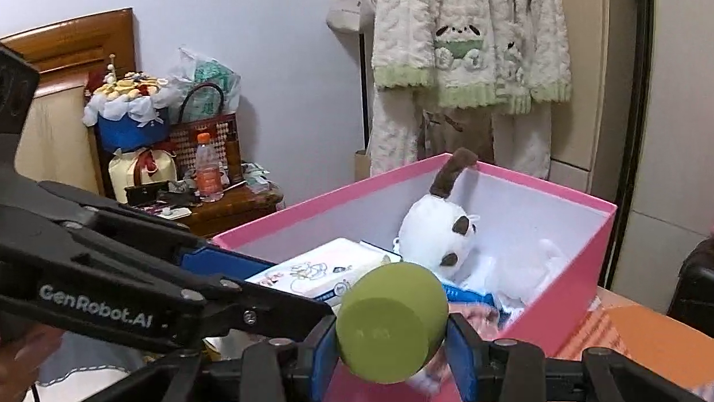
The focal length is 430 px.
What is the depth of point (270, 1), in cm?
120.6
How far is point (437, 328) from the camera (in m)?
0.13
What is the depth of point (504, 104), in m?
1.01
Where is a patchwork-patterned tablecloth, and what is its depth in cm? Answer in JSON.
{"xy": [642, 344], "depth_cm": 33.9}
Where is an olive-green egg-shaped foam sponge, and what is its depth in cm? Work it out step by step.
Location: (390, 329)
Opposite edges: (336, 322), (446, 322)
Apparent span = 446 - 336 = 110 px
True span ≈ 3.4 cm
Distance = focal length * true span / apparent span = 430 * 3.4 / 110 = 13.3 cm
